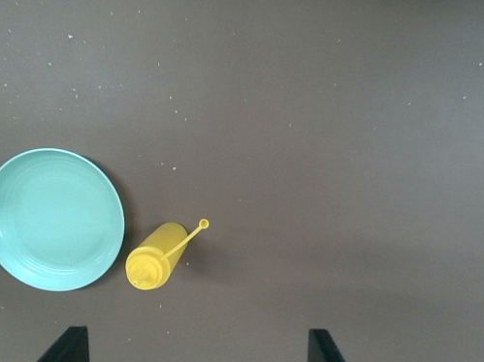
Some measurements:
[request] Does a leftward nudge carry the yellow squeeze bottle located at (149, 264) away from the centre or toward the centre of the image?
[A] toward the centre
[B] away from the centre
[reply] B
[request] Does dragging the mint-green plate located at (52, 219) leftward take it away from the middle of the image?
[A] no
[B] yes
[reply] B
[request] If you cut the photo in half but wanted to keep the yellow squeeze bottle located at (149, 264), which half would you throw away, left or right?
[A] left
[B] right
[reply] B
